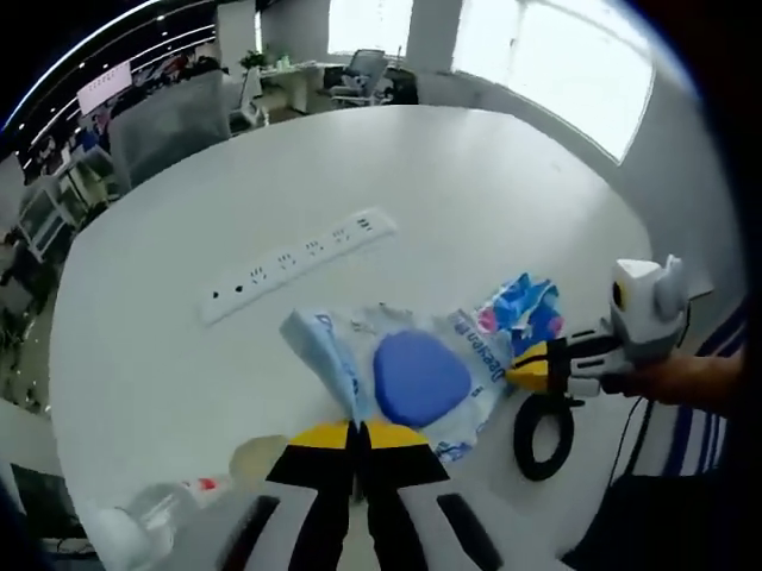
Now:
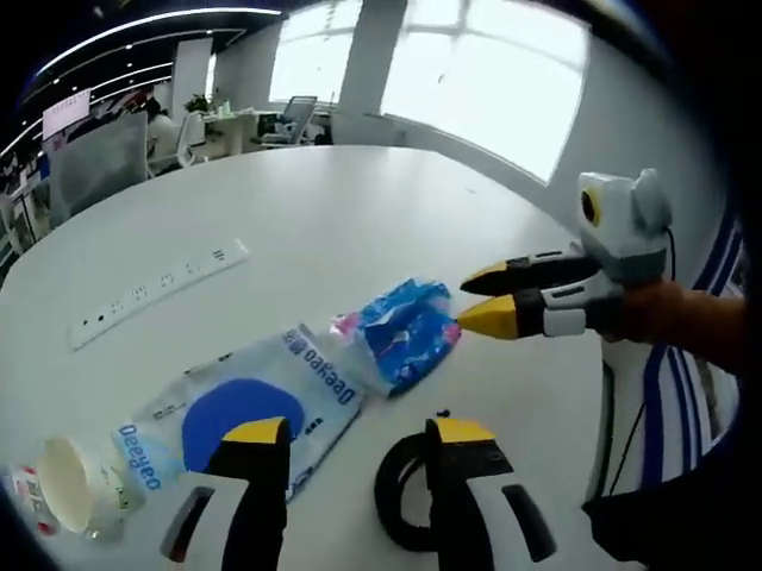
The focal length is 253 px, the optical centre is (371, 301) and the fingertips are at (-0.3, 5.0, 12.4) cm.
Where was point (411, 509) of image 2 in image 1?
[541, 445]
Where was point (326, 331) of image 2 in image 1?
[475, 321]
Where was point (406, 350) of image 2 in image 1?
[530, 340]
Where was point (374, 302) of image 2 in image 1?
[501, 297]
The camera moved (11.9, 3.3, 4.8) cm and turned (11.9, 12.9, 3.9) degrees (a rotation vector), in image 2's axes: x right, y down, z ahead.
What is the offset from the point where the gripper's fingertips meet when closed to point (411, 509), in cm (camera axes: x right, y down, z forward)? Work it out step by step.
Same point in image 1: (541, 445)
Lens distortion: too large to triangulate
Depth by eye ≈ 15.5 cm
Right of the camera ≈ 3.3 cm
Down from the camera ≈ 17.3 cm
From the fingertips = (right, down, depth) - fingertips = (3.3, 17.3, 15.5) - (-0.3, 5.0, 12.4) = (3.6, 12.3, 3.1) cm
Would the fingertips close on that exact spot? no
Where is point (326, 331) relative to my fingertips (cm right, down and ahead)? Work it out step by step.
Same point in image 1: (475, 321)
Lens distortion: too large to triangulate
Depth by eye ≈ 26.4 cm
Right of the camera = (x - centre x) · depth / focal length = (326 - 371) · 26.4 / 253 = -4.7 cm
Down from the camera = (y - centre y) · depth / focal length = (331 - 301) · 26.4 / 253 = 3.1 cm
From the fingertips = (right, down, depth) - fingertips = (-4.7, 3.1, 26.4) - (-0.3, 5.0, 12.4) = (-4.4, -1.9, 14.0) cm
Would the fingertips close on that exact spot? no
